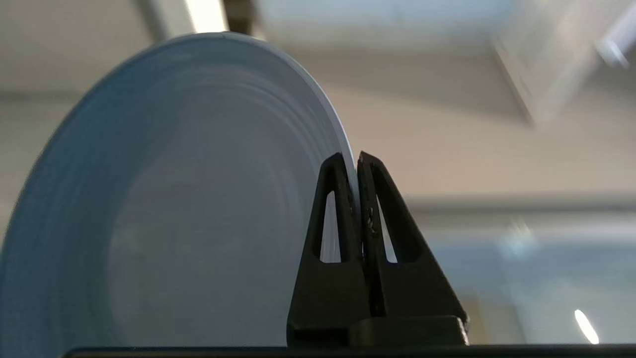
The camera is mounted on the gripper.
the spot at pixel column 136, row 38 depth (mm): 402
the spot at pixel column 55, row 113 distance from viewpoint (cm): 46.8
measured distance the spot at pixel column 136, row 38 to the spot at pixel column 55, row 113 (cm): 18.8
